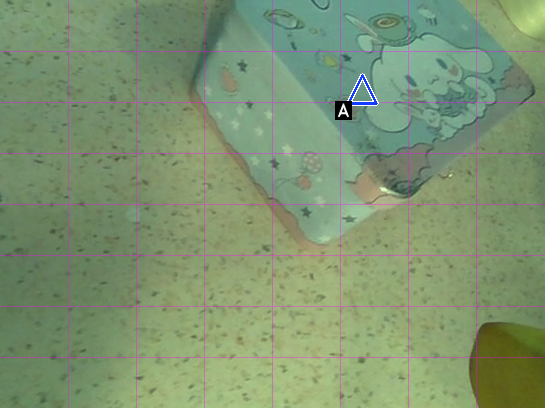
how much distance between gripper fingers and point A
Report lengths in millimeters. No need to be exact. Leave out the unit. 186
